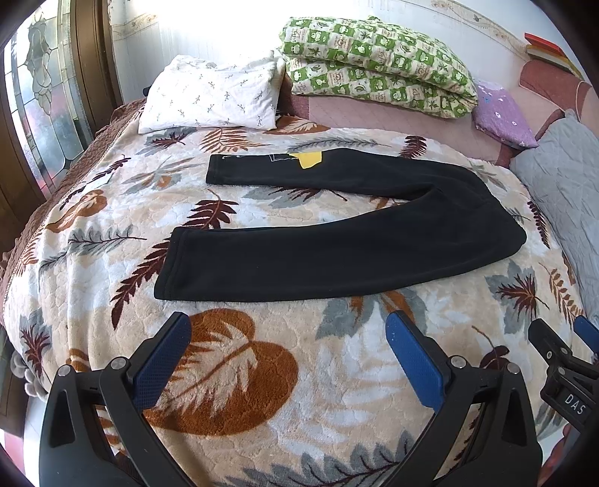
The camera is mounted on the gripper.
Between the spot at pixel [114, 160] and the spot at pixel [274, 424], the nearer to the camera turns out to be the spot at pixel [274, 424].
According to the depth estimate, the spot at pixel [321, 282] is 8.5 inches from the camera.
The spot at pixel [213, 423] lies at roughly 5.0 inches from the camera.
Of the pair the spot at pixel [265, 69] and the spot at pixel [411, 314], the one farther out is the spot at pixel [265, 69].
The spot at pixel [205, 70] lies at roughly 17.8 inches from the camera.
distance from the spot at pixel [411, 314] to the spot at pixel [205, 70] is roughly 26.7 inches
